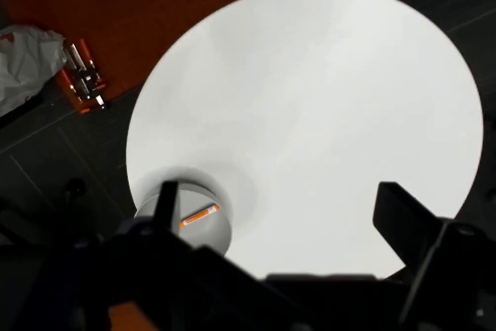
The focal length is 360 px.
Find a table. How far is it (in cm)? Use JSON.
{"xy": [309, 88], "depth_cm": 57.6}
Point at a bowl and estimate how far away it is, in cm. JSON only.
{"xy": [210, 237], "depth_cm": 65.8}
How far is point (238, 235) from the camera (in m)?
0.693
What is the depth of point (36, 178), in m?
1.646
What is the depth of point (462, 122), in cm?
60.2
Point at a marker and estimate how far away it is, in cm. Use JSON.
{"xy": [200, 215], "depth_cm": 63.8}
